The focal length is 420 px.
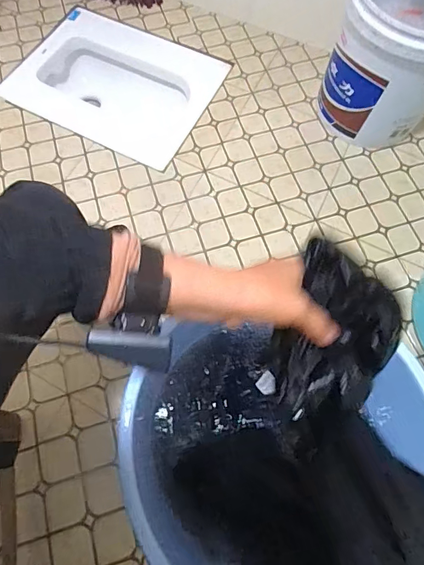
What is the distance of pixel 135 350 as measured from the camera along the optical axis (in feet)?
1.172

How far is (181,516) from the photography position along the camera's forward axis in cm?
60.2

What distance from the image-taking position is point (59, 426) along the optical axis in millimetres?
840

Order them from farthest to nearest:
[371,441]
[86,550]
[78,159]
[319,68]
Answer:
[319,68], [78,159], [86,550], [371,441]

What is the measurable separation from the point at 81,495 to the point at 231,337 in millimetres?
411

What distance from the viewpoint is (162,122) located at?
129.1 cm

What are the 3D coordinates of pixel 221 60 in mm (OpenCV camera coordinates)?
(28, -673, 1163)

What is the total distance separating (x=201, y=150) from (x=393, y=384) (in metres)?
0.724

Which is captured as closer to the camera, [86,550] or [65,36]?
[86,550]

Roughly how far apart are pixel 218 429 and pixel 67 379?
0.367 m

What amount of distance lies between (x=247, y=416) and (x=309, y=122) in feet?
2.645

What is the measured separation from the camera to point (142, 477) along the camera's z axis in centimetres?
63.4

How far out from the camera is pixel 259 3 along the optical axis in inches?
50.88

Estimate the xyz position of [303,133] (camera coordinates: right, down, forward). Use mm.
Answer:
(248, -413, 1098)

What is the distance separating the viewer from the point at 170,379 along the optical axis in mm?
666

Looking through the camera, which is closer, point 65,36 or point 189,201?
point 189,201

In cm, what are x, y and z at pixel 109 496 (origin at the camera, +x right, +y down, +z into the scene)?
(-18.6, 36.9, 80.4)

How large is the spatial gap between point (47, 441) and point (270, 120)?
924mm

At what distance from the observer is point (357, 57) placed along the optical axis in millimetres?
852

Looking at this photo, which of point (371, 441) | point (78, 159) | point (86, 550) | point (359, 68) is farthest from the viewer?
point (78, 159)

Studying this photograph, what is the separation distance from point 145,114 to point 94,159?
37.4cm

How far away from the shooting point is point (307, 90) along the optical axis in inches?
44.44

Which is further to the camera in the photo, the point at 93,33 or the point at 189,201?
the point at 93,33
